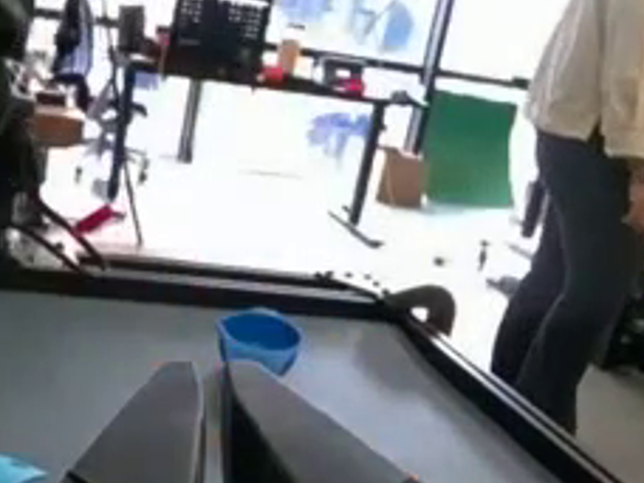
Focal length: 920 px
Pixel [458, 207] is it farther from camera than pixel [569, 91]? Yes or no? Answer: yes
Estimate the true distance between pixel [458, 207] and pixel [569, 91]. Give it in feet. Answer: 9.4ft
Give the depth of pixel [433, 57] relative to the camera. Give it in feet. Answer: 16.4ft
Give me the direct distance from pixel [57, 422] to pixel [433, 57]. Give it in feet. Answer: 15.2ft
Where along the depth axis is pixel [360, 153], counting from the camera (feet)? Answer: 15.4ft
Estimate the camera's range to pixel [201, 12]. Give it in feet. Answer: 13.0ft
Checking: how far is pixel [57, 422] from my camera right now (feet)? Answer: 1.8ft
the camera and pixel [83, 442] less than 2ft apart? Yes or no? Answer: yes
